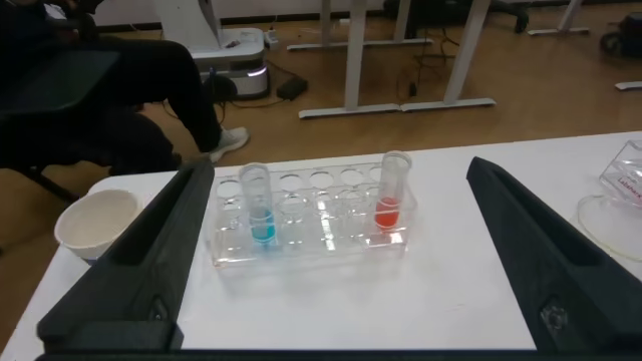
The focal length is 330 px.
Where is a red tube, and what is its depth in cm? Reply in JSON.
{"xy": [390, 196], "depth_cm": 35.3}
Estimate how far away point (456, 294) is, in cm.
35.3
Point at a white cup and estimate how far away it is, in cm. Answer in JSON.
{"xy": [95, 221], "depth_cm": 33.0}
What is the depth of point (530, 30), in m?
2.785
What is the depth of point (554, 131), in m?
1.759
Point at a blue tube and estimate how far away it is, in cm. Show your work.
Pixel: (259, 205)
Edges: (245, 207), (272, 203)
Span in the image = sqrt((272 - 245)^2 + (207 - 203)^2) = 27 px
True span: about 2.8 cm
Depth = focal length * true span / span in the image = 330 * 2.8 / 27 = 34.2 cm
